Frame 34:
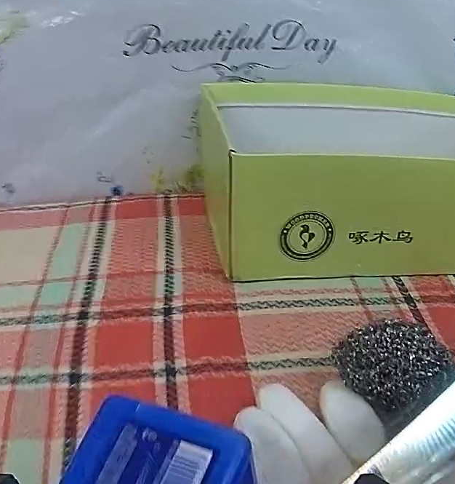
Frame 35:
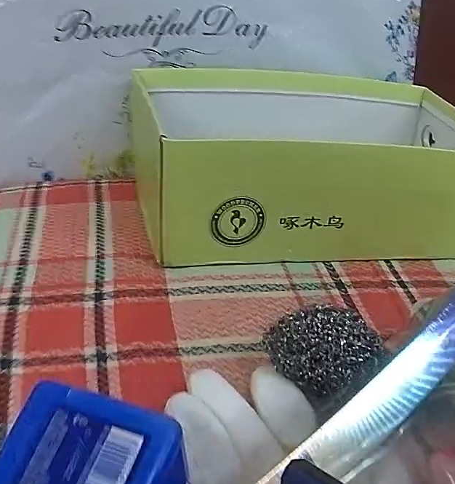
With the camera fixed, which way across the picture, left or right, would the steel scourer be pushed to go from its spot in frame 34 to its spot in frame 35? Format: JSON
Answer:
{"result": "left"}
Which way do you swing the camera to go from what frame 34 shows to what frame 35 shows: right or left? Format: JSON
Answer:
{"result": "right"}
